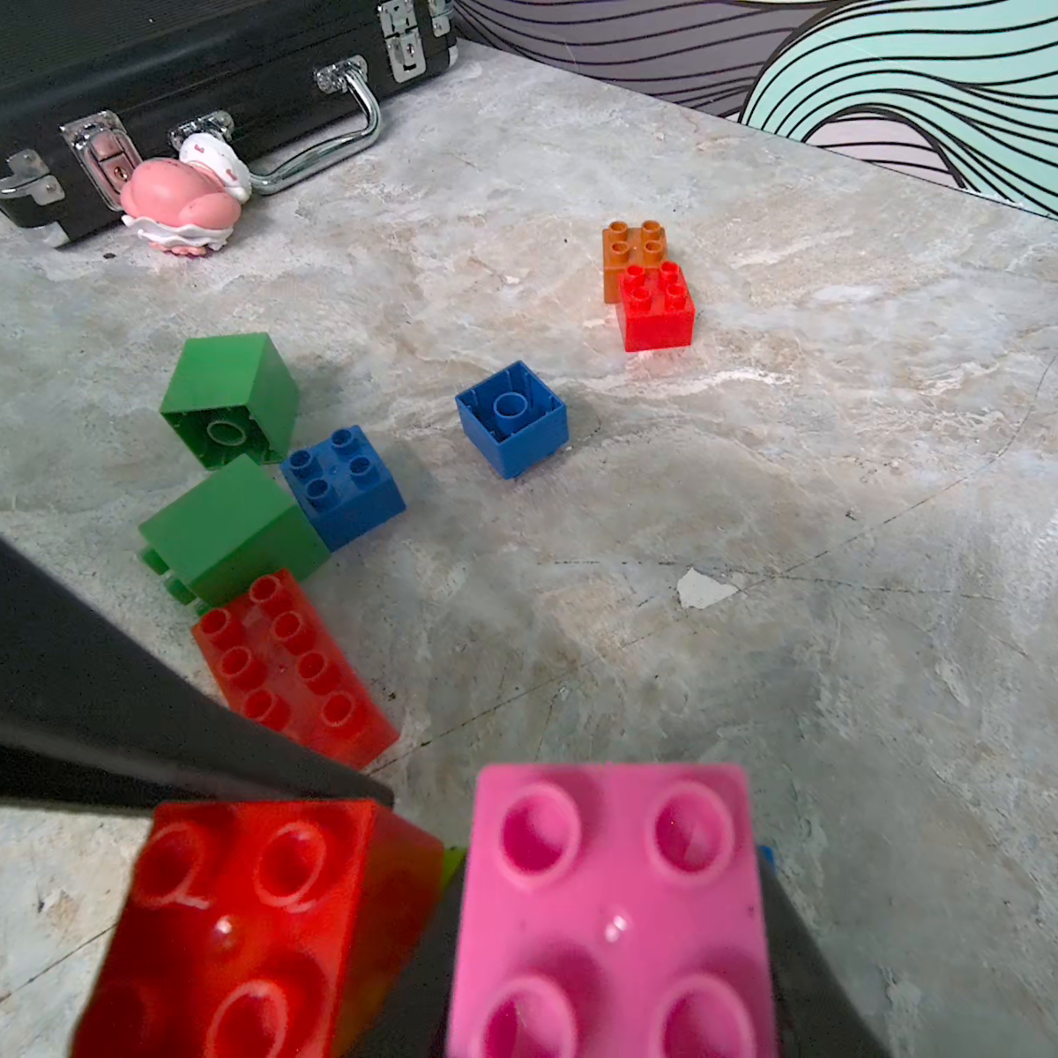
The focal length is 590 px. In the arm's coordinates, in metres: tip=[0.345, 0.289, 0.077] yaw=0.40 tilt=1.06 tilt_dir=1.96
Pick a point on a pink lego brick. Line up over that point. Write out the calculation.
Pink lego brick: pixel (614, 917)
Going straight down, the gripper lands at: (603, 862)
Error right in the picture ≈ 0.001 m
Error up in the picture ≈ -0.009 m
Picture right, in the arm's axes = (cos(yaw), sin(yaw)) = (cos(0.40), sin(0.40)) = (0.921, 0.389)
Picture up, in the arm's axes = (-sin(yaw), cos(yaw)) = (-0.389, 0.921)
Move = error right · picture right + error up · picture up = 0.001 · (0.921, 0.389) + (-0.009) · (-0.389, 0.921) = (0.004, -0.008) m
New position = tip + move = (0.345, 0.289) + (0.004, -0.008) = (0.349, 0.281) m
Distance to move = √(0.004² + (-0.008)²) = 0.009 m
Lined up before the move (within 0.02 m)? 0.009 < 0.02, so yes
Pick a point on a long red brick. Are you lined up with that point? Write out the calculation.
Long red brick: pixel (288, 677)
Going straight down, the gripper lands at: (603, 862)
Error right in the picture ≈ -0.094 m
Error up in the picture ≈ 0.053 m
Picture right, in the arm's axes = (cos(yaw), sin(yaw)) = (cos(0.40), sin(0.40)) = (0.921, 0.389)
Picture up, in the arm's axes = (-sin(yaw), cos(yaw)) = (-0.389, 0.921)
Move = error right · picture right + error up · picture up = -0.094 · (0.921, 0.389) + 0.053 · (-0.389, 0.921) = (-0.107, 0.012) m
New position = tip + move = (0.345, 0.289) + (-0.107, 0.012) = (0.238, 0.301) m
Distance to move = √((-0.107)² + 0.012²) = 0.108 m
Lined up (within 0.02 m)? 0.108 ≥ 0.02, so no
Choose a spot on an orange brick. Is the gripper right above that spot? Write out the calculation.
Orange brick: pixel (632, 248)
Going straight down, the gripper lands at: (603, 862)
Error right in the picture ≈ 0.015 m
Error up in the picture ≈ 0.265 m
Picture right, in the arm's axes = (cos(yaw), sin(yaw)) = (cos(0.40), sin(0.40)) = (0.921, 0.389)
Picture up, in the arm's axes = (-sin(yaw), cos(yaw)) = (-0.389, 0.921)
Move = error right · picture right + error up · picture up = 0.015 · (0.921, 0.389) + 0.265 · (-0.389, 0.921) = (-0.089, 0.250) m
New position = tip + move = (0.345, 0.289) + (-0.089, 0.250) = (0.256, 0.539) m
Distance to move = √((-0.089)² + 0.250²) = 0.265 m
Lined up (within 0.02 m)? 0.265 ≥ 0.02, so no
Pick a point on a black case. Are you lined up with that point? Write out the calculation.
Black case: pixel (149, 74)
Going straight down, the gripper lands at: (603, 862)
Error right in the picture ≈ -0.244 m
Error up in the picture ≈ 0.351 m
Picture right, in the arm's axes = (cos(yaw), sin(yaw)) = (cos(0.40), sin(0.40)) = (0.921, 0.389)
Picture up, in the arm's axes = (-sin(yaw), cos(yaw)) = (-0.389, 0.921)
Move = error right · picture right + error up · picture up = -0.244 · (0.921, 0.389) + 0.351 · (-0.389, 0.921) = (-0.361, 0.228) m
New position = tip + move = (0.345, 0.289) + (-0.361, 0.228) = (-0.016, 0.517) m
Distance to move = √((-0.361)² + 0.228²) = 0.427 m
Lined up (within 0.02 m)? 0.427 ≥ 0.02, so no
